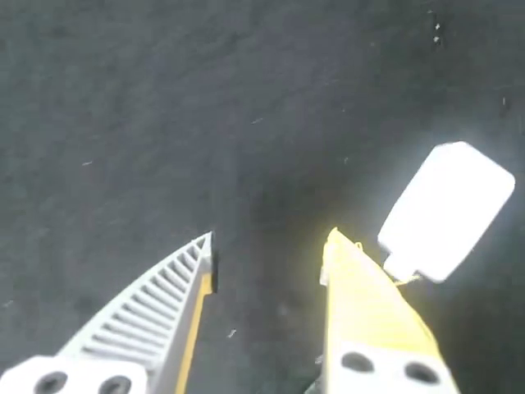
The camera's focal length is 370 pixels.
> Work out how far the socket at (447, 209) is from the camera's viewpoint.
15 centimeters
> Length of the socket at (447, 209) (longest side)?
6 centimeters
